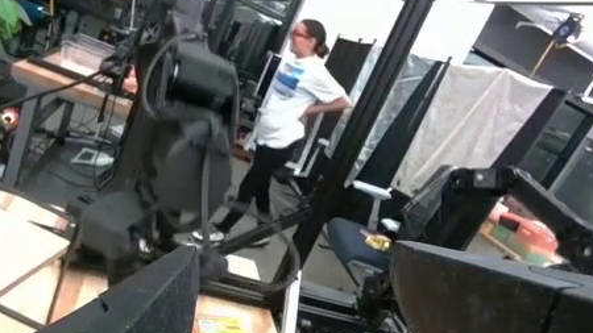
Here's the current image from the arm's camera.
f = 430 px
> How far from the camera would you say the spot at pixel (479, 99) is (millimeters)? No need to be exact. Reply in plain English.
The spot at pixel (479, 99) sits 2759 mm from the camera.
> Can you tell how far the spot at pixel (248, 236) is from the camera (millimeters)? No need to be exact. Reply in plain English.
The distance from the camera to the spot at pixel (248, 236) is 827 mm.
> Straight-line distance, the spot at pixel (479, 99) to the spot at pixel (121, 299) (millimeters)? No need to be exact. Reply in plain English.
The distance from the spot at pixel (479, 99) to the spot at pixel (121, 299) is 2953 mm.
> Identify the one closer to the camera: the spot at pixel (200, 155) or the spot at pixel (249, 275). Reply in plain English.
Of the spot at pixel (249, 275) and the spot at pixel (200, 155), the one nearer the lens is the spot at pixel (200, 155).
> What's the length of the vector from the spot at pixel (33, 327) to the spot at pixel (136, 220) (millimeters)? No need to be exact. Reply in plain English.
As the crow flies, the spot at pixel (33, 327) to the spot at pixel (136, 220) is 338 mm.
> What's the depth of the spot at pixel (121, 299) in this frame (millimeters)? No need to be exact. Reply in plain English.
Seen from the camera, the spot at pixel (121, 299) lies at a depth of 71 mm.
